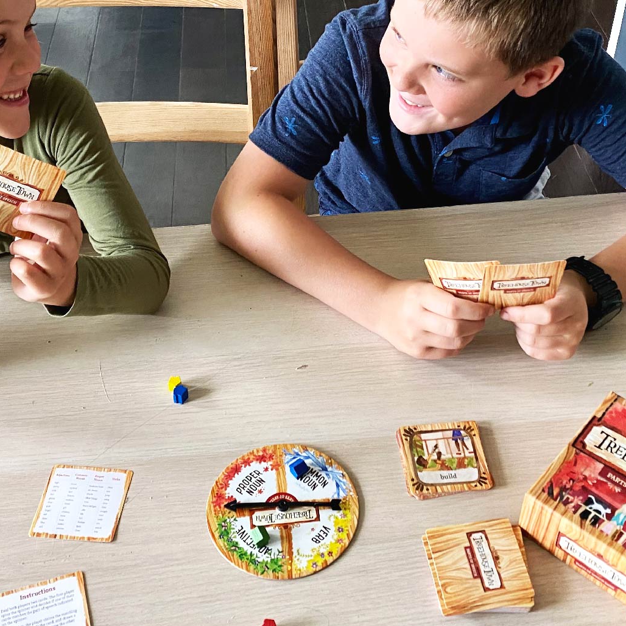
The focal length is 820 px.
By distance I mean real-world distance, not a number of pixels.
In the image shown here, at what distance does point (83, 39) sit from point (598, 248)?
2679 millimetres

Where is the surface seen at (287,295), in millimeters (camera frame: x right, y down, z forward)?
(-32, -23, 1032)

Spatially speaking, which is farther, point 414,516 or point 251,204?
point 251,204

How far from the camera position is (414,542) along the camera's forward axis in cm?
79

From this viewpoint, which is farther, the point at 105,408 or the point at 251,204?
the point at 251,204

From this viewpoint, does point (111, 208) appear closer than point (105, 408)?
No

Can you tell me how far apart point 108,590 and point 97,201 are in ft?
1.77

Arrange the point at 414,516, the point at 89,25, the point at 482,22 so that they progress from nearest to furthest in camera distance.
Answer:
the point at 414,516, the point at 482,22, the point at 89,25

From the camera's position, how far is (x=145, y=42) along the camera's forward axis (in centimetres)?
321

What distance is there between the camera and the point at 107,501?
805 mm

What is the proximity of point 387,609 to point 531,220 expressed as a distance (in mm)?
601

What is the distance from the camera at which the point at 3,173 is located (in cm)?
81

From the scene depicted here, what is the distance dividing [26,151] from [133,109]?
0.32 metres

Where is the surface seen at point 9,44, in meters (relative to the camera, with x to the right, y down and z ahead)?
(-0.35, -0.31, 0.92)

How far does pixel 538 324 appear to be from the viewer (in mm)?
918

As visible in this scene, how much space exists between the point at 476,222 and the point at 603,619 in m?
0.55

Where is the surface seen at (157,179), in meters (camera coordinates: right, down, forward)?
(-0.50, -0.43, 2.59)

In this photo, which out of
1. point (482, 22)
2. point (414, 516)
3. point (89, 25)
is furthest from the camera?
point (89, 25)

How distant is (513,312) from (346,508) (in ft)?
0.96

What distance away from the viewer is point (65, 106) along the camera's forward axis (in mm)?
1084

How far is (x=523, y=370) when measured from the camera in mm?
949

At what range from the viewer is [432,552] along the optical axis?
77 centimetres

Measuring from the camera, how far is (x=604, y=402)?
2.76 feet
